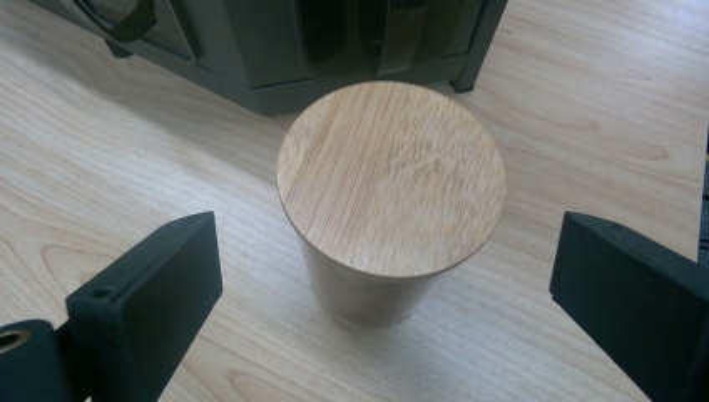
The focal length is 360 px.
<question>Looking at this photo, is the upright bamboo-lidded jar at pixel [390, 180] farther from the camera than the desk at pixel [126, 158]?
Options: No | Yes</question>
<answer>No</answer>
<question>What is the distance between the camera and the point at [91, 245]?
Options: 17.2 cm | 8.6 cm</question>
<answer>17.2 cm</answer>
<question>Can you tell me whether the tray at pixel [251, 51] or the point at [171, 51] is closer to the camera?
Options: the tray at pixel [251, 51] | the point at [171, 51]</question>
<answer>the tray at pixel [251, 51]</answer>
<question>Of the point at [27, 114] and the point at [52, 215], which lies nearer to the camera?
Options: the point at [52, 215] | the point at [27, 114]</question>
<answer>the point at [52, 215]</answer>
